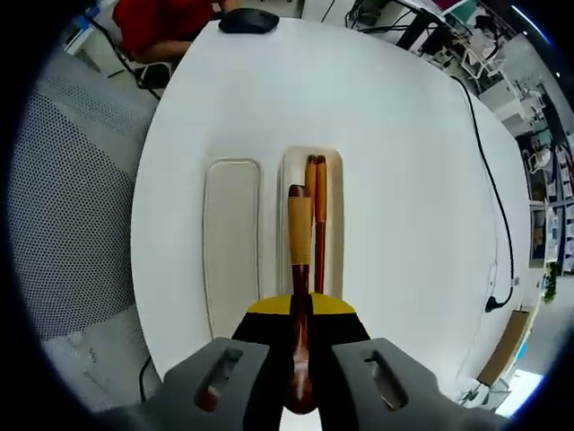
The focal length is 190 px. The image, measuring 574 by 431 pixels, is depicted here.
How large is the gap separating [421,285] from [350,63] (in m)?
0.32

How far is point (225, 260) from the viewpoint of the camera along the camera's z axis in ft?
0.51

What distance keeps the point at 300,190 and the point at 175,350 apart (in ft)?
0.72

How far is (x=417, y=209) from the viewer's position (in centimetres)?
19.1

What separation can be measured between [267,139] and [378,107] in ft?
0.49

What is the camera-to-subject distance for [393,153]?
0.638 ft

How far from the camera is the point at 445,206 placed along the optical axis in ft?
0.66

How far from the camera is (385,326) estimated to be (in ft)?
0.56

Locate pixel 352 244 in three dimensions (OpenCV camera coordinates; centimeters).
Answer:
(5.4, 3.3, 17.5)

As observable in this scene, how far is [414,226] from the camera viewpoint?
18.8 cm

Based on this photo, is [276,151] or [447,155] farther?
[447,155]

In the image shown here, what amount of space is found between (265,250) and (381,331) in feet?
0.53

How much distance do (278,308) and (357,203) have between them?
0.423 feet

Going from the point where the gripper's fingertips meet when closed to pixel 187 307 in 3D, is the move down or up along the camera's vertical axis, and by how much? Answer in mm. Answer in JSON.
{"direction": "down", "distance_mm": 39}

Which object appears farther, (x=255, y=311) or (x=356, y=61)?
(x=356, y=61)

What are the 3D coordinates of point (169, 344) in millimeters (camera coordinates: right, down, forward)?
(-142, 149, 134)

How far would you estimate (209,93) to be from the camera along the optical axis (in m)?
0.17

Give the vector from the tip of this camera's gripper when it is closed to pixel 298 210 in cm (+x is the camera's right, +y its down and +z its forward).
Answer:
(-1.0, -5.5, 0.1)

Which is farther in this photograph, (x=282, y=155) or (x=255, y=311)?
(x=282, y=155)

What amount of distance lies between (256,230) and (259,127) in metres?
0.10

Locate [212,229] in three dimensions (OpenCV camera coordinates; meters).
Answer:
(-0.076, 0.017, 0.158)

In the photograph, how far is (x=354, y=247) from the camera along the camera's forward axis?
0.573ft

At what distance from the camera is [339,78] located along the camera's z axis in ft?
0.65

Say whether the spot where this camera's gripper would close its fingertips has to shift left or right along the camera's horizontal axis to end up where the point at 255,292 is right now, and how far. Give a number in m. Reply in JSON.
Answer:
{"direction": "left", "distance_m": 0.049}

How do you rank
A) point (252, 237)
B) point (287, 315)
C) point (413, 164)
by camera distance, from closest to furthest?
point (287, 315)
point (252, 237)
point (413, 164)

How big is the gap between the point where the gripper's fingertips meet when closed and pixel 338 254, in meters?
0.04

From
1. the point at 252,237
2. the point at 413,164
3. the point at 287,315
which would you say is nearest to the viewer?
the point at 287,315
